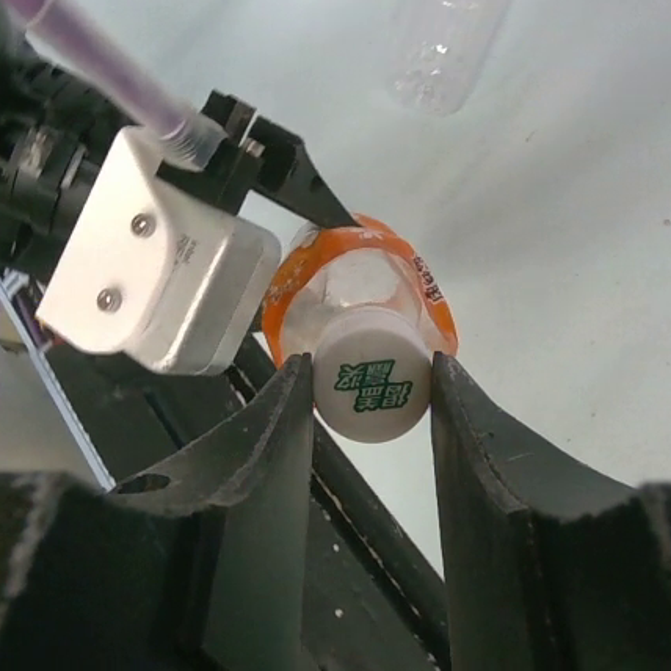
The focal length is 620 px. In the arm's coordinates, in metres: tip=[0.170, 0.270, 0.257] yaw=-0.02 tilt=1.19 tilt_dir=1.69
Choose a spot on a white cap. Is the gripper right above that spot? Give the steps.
White cap: pixel (373, 358)
Where the gripper would land: (373, 367)
Error right in the picture ≈ 0.004 m
Error up in the picture ≈ 0.000 m
Picture right, in the arm's axes = (cos(yaw), sin(yaw)) = (cos(-0.02), sin(-0.02)) = (1.000, -0.020)
Picture up, in the arm's axes = (-sin(yaw), cos(yaw)) = (0.020, 1.000)
Move = error right · picture right + error up · picture up = 0.004 · (1.000, -0.020) + 0.000 · (0.020, 1.000) = (0.004, 0.000) m
Goal = tip + move = (0.170, 0.270) + (0.004, 0.000) = (0.174, 0.270) m
Distance to move = √(0.004² + 0.000²) = 0.004 m
Lined up (within 0.02 m)? 0.004 < 0.02, so yes
